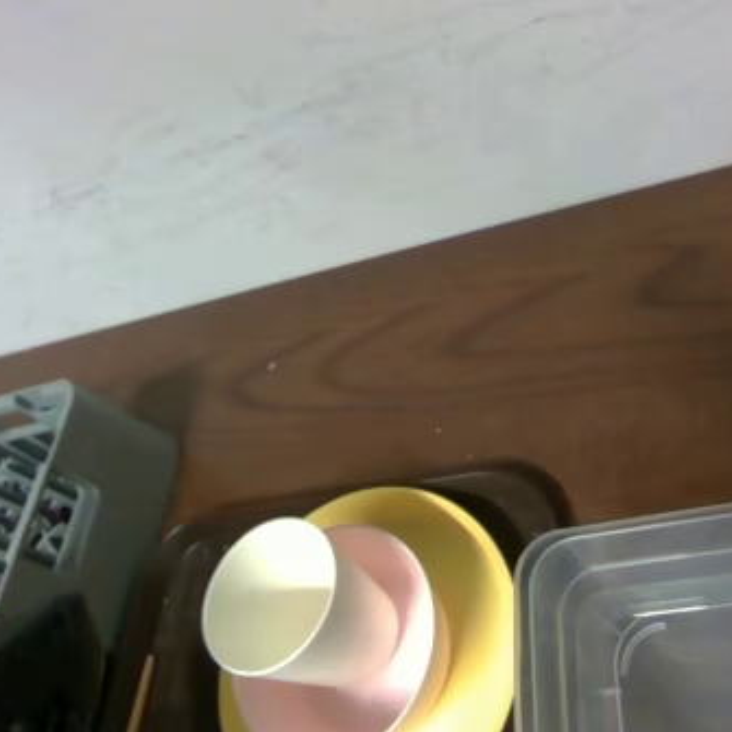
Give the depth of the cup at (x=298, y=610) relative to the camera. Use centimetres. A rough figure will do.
approx. 33 centimetres

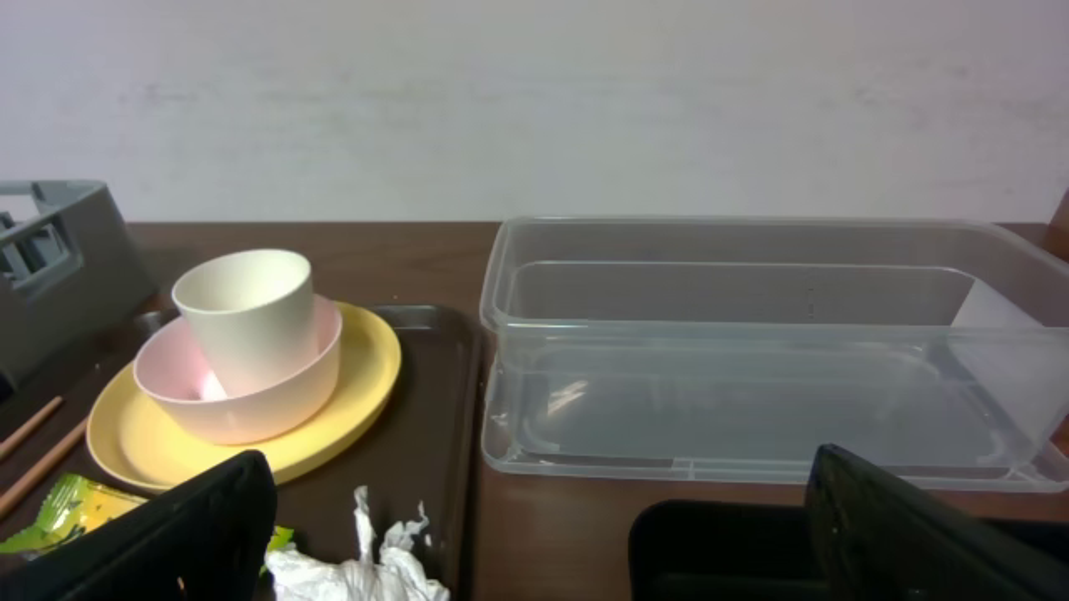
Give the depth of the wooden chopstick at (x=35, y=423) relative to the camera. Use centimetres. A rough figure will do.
approx. 34 centimetres

